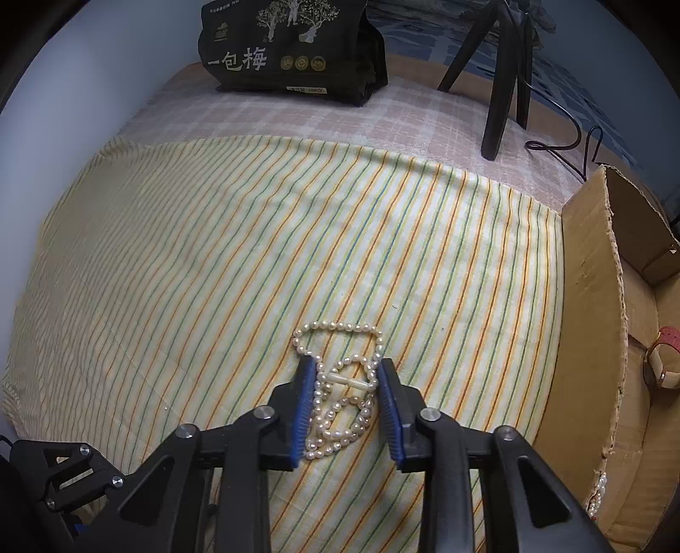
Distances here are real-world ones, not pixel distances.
Let me check the distance from pixel (171,350) to pixel (461,350). Tell me briefly.

Around 6.4 in.

Pixel (461,350) and pixel (359,101): which of them is farther from the lens? Tell me briefly.

Looks like pixel (359,101).

Report the depth value at pixel (140,275). Tell me briefly.

Close to 5.8 in.

